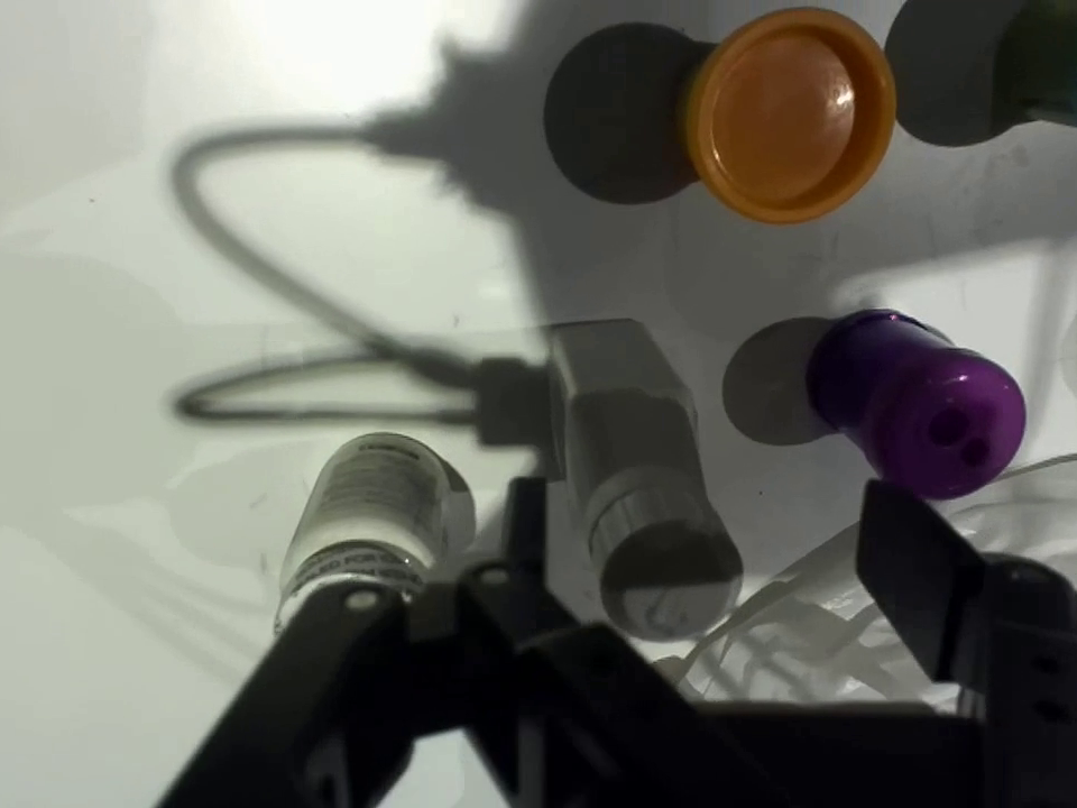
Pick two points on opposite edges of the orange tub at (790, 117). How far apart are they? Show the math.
True size ≈ 5.1 cm
Opposite edges: (719, 44), (862, 187)
Size in pixels = √((862 − 719)² + (187 − 44)²) = 202 px
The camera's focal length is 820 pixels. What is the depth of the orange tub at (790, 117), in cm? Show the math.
Depth = focal length × true size / size in pixels = 820 × 5.1 / 202 = 20.7 cm
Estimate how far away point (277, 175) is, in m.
0.251
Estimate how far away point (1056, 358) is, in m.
0.295
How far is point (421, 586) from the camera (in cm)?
22.3
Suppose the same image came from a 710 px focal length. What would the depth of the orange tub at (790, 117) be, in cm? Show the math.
Depth = focal length × true size / size in pixels = 710 × 5.1 / 202 = 17.9 cm
